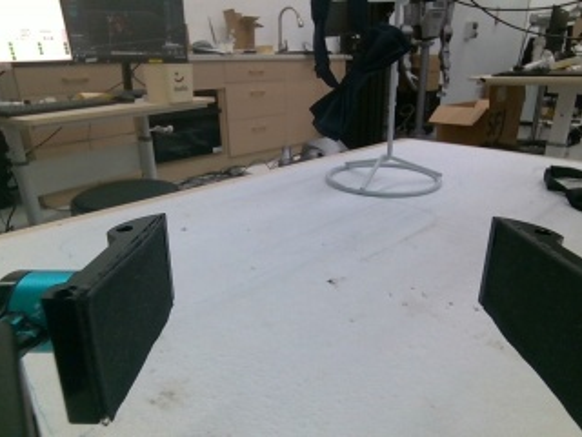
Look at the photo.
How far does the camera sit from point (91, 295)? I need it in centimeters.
6.2 centimeters or so.
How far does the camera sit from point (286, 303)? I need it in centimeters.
24.1 centimeters or so.
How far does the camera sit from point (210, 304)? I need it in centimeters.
24.1 centimeters or so.
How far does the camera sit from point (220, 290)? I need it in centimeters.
25.7 centimeters or so.
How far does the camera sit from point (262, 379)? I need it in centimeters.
18.3 centimeters or so.
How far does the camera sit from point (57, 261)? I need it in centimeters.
29.8 centimeters or so.
